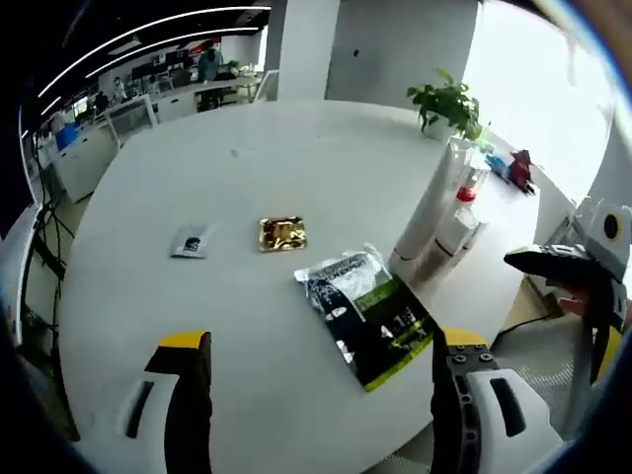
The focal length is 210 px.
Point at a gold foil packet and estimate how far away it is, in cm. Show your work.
Position in the image: (281, 234)
Endpoints: (259, 235), (304, 232)
Size in the image = sqrt((304 - 259)**2 + (235 - 232)**2) = 45 px
True size ~ 6.3 cm
Depth = focal length * true size / size in the image = 210 * 6.3 / 45 = 29.4 cm
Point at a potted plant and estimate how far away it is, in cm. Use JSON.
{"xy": [448, 113], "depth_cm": 66.1}
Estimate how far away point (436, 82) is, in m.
1.683
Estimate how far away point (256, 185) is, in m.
0.360
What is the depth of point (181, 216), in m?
0.287
